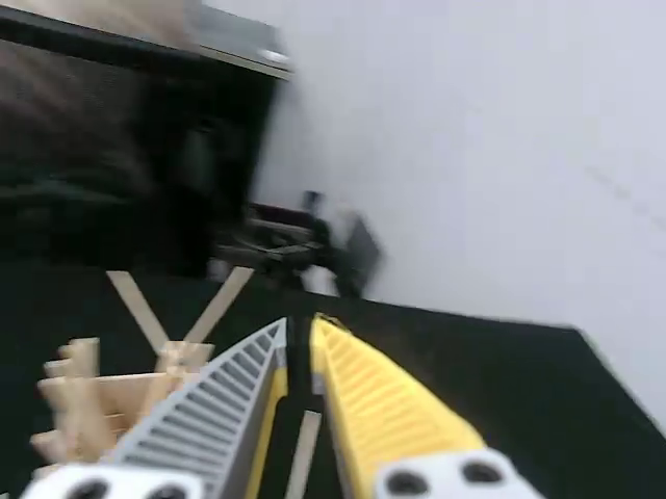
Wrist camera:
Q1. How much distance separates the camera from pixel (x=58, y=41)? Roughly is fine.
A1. 24in.

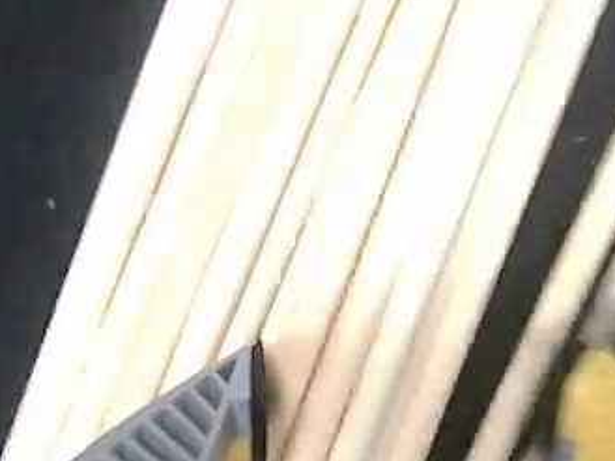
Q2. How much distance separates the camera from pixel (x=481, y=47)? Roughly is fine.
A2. 4in.

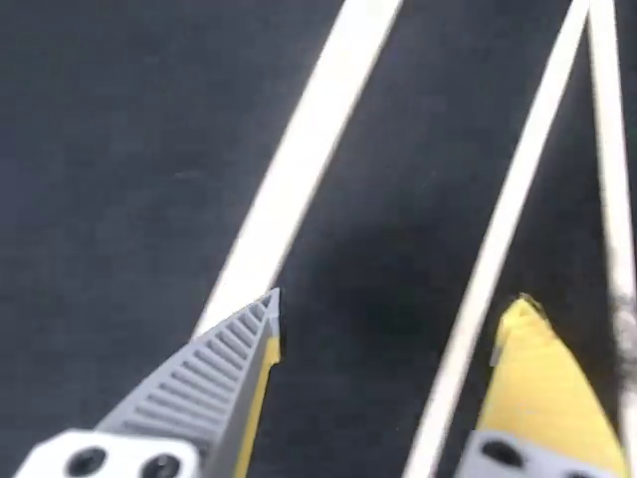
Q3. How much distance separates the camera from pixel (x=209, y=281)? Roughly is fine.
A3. 5in.

